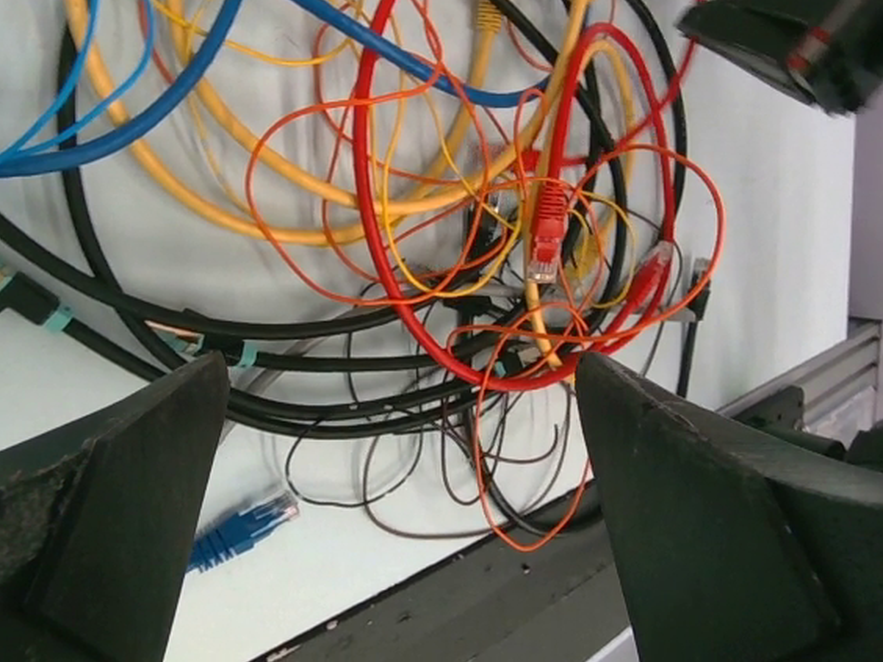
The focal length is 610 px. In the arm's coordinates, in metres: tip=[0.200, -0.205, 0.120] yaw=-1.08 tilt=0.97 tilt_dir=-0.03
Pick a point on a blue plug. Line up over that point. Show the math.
Blue plug: at (245, 526)
Spot straight below the gripper: (258, 328)
Gap right in the image ≈ -0.001 m
Gap up in the image ≈ -0.081 m
Image right, in the arm's axes = (cos(yaw), sin(yaw)) = (cos(-1.08), sin(-1.08)) = (0.471, -0.882)
Image up, in the arm's axes = (-sin(yaw), cos(yaw)) = (0.882, 0.471)
Move = gap right × image right + gap up × image up = -0.001 × (0.471, -0.882) + (-0.081) × (0.882, 0.471) = (-0.072, -0.037) m
Target = tip + move = (0.200, -0.205) + (-0.072, -0.037) = (0.128, -0.242) m
Length of the move = √((-0.072)² + (-0.037)²) = 0.081 m
Lined up before the move (within 0.02 m)? 0.081 ≥ 0.02, so no
